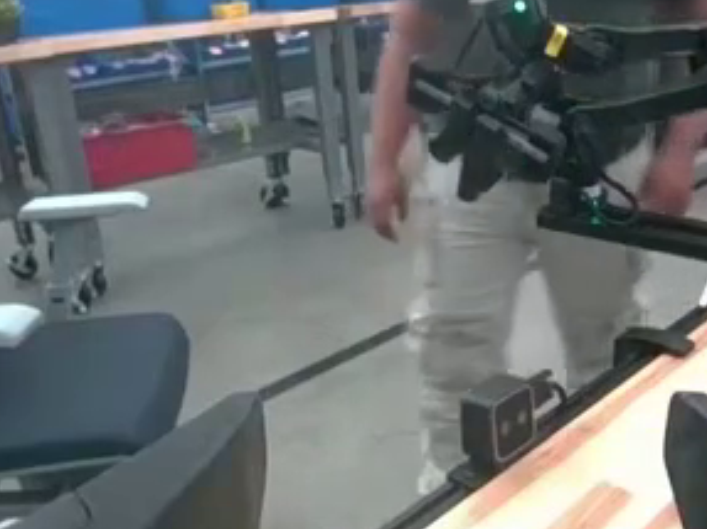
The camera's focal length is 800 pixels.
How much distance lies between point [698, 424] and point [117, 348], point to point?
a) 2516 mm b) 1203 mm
b)
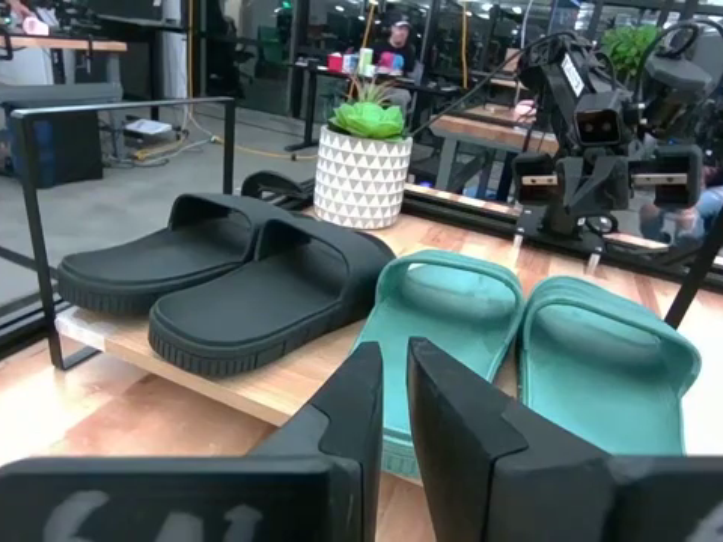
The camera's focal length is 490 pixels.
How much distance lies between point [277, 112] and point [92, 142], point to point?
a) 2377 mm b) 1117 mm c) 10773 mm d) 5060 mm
a)
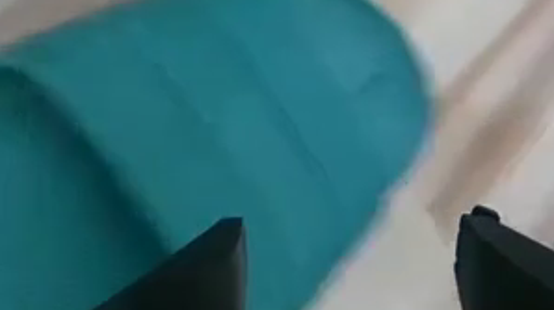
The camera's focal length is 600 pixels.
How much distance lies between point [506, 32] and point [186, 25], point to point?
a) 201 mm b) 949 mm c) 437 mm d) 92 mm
a)
